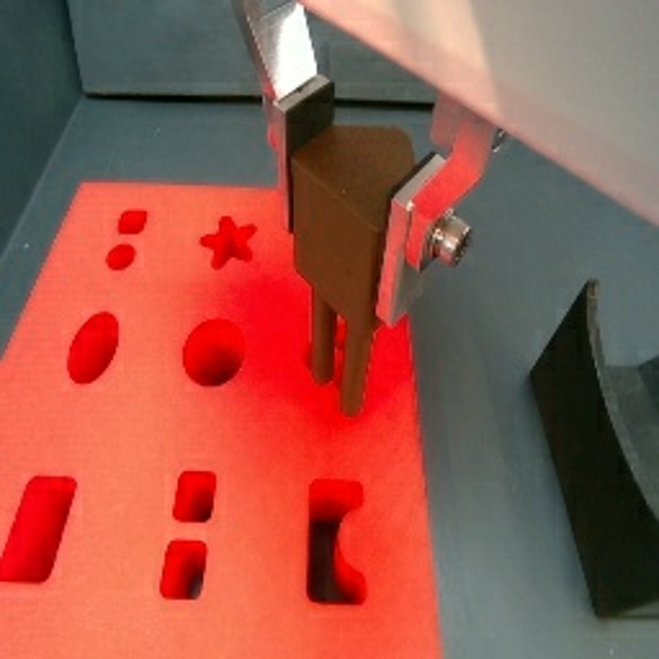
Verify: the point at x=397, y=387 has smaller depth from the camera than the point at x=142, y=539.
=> no
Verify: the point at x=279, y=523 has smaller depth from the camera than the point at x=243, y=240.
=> yes
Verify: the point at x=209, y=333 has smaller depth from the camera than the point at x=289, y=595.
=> no
